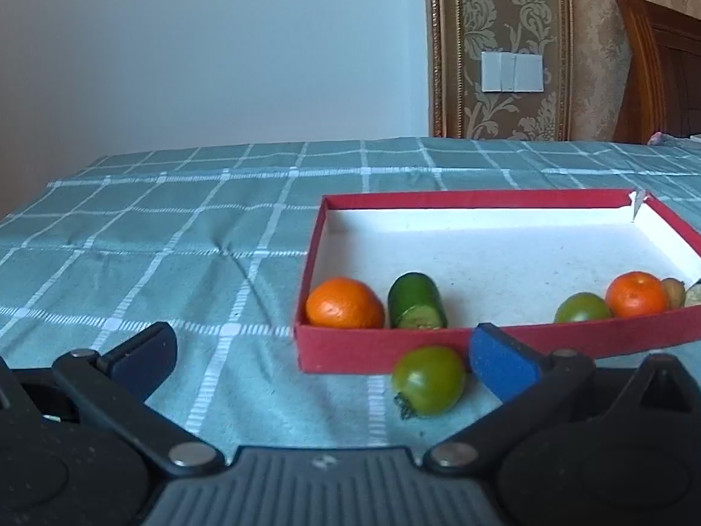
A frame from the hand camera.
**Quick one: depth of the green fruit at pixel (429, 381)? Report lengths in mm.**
189mm.

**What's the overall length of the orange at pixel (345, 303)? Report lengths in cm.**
Probably 4.0cm.

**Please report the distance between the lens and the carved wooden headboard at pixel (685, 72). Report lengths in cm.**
I'd estimate 96.5cm.

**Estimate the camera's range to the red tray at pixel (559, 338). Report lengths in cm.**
It's roughly 20.6cm from the lens.

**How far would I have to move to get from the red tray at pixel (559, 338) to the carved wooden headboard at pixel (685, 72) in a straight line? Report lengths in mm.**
It's about 1330mm.

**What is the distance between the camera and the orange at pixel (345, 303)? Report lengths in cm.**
Close to 22.6cm.

